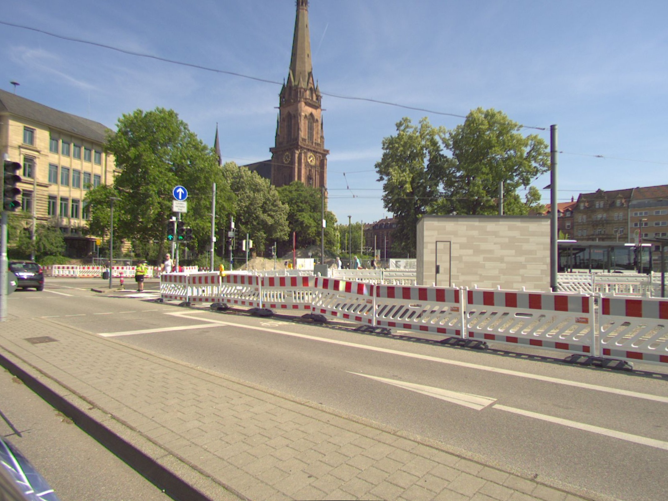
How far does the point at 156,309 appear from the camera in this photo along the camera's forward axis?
541 inches

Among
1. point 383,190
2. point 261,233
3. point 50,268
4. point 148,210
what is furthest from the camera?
point 261,233

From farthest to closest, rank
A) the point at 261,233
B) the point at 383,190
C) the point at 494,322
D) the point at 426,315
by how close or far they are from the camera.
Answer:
the point at 261,233, the point at 383,190, the point at 426,315, the point at 494,322

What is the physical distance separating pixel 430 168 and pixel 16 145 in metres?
54.0

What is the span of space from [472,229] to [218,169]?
158ft

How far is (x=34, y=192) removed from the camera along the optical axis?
56414 millimetres

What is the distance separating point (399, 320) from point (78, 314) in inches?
360

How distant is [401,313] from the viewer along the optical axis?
1376 cm

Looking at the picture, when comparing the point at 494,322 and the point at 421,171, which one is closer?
the point at 494,322

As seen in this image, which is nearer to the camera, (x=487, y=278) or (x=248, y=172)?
(x=487, y=278)

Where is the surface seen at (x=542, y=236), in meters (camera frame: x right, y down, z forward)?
(6.10, -0.41, 12.05)

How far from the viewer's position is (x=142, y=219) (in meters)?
49.2

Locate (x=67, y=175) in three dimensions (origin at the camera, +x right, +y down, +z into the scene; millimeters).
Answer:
(-39025, -10630, 61707)

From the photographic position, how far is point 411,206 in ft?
167

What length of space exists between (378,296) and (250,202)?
5436 cm

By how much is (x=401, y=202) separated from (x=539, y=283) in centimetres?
4227

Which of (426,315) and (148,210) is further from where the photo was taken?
(148,210)

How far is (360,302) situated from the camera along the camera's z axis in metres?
16.5

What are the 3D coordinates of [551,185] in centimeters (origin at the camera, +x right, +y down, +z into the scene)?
(894, -261, 1695)

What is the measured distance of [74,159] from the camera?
63.0 m

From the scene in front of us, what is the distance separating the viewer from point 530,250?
1206cm

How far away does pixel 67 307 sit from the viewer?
1395cm

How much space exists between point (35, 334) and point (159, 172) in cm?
4679
